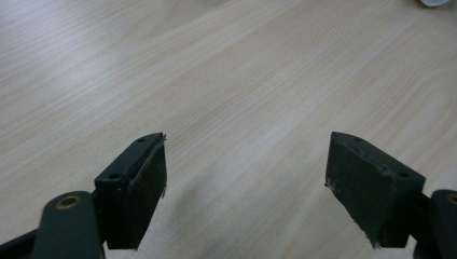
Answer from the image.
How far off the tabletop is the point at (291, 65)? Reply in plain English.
Its height is 0.0 cm.
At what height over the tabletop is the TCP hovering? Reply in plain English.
The drop is 1.7 cm.
